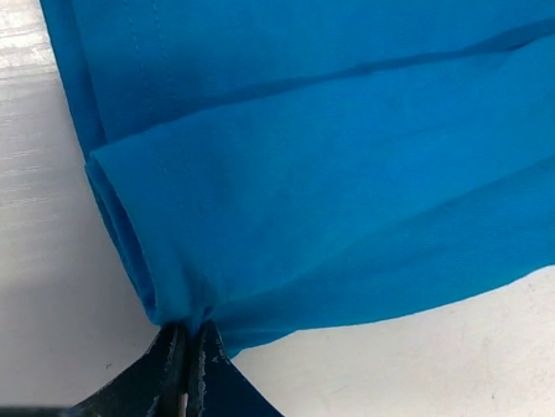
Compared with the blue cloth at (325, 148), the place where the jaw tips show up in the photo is lower.
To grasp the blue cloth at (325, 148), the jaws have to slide right.
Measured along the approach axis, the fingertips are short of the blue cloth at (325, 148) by 1.0 in.
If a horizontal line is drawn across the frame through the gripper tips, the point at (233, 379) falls below it.
